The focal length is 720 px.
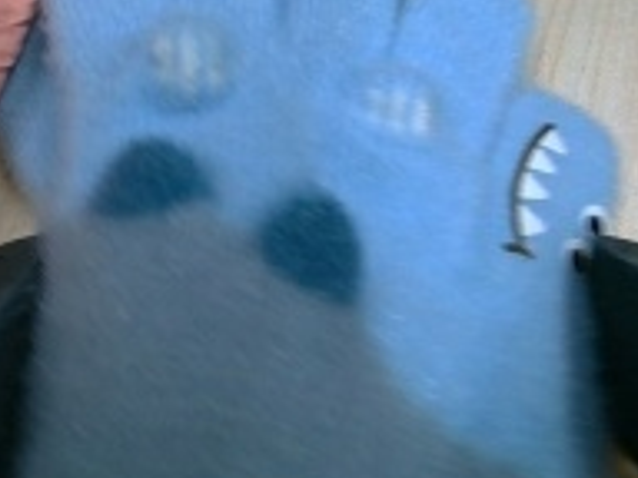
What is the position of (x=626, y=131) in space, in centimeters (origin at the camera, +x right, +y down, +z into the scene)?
(5.0, -1.8, 12.3)

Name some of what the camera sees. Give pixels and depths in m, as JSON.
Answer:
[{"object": "blue glove", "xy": [304, 151], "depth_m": 0.088}]

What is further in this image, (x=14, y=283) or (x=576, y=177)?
(x=576, y=177)

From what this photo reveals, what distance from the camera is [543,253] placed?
0.09 m

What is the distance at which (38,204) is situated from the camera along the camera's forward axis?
92mm

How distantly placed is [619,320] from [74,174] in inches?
2.69

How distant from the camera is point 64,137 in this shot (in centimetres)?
8.8

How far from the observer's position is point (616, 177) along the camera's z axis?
11.6cm

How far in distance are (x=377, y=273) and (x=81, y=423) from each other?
37mm

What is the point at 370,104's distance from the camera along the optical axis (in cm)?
9.1

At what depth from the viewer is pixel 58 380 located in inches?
3.09

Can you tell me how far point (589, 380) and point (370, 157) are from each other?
0.04m

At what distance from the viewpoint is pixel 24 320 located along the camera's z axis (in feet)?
0.26

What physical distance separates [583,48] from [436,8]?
39 mm

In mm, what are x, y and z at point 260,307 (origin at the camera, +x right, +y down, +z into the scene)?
(-7, 8, 83)

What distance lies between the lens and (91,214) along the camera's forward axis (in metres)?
0.09
